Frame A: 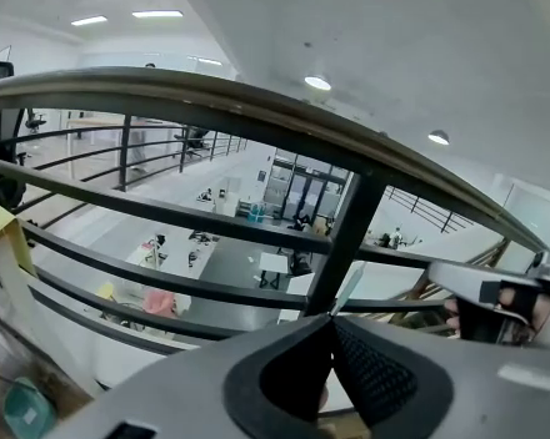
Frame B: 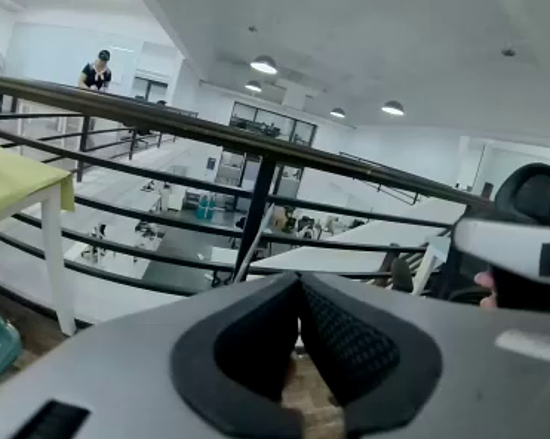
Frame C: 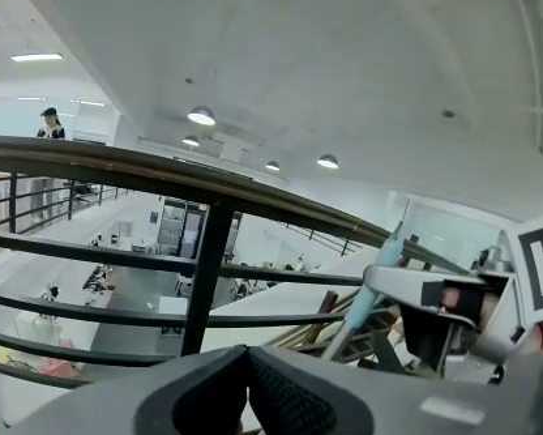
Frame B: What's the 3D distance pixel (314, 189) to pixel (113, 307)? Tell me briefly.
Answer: approx 6.79 metres
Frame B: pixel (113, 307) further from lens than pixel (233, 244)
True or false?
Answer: false
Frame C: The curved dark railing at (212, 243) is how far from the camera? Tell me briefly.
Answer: Close to 0.45 metres.
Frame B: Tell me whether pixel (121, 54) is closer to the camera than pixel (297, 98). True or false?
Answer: true
